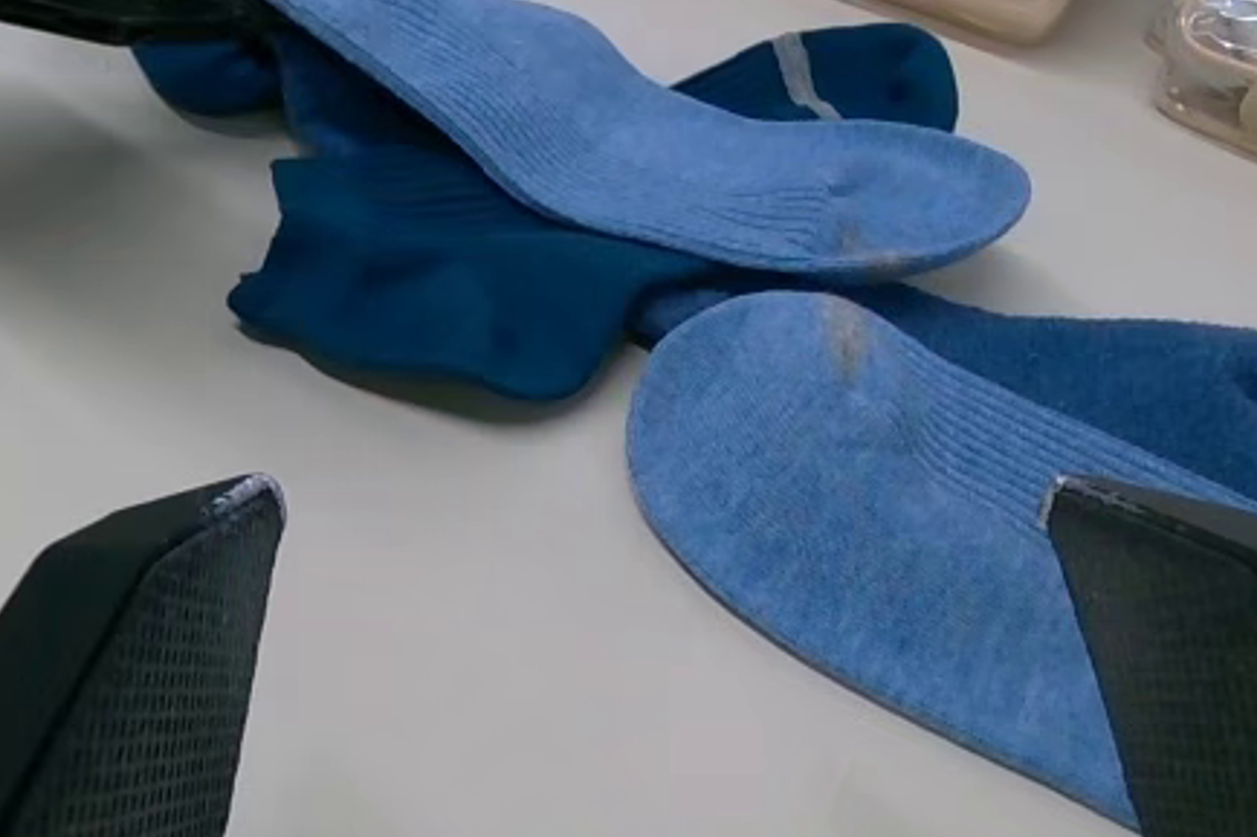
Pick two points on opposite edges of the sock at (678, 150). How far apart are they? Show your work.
True span ~ 17.0 cm
Edges: (288, 16), (969, 251)
Apparent span = sqrt((969 - 288)**2 + (251 - 16)**2) = 720 px
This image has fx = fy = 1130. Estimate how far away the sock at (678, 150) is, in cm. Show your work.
Distance from the camera = focal length * true span / apparent span = 1130 * 17.0 / 720 = 26.7 cm
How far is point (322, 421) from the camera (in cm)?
21.3
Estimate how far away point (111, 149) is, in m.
0.277
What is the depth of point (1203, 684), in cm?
7.9
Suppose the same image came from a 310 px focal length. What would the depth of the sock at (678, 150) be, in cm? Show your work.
Distance from the camera = focal length * true span / apparent span = 310 * 17.0 / 720 = 7.3 cm
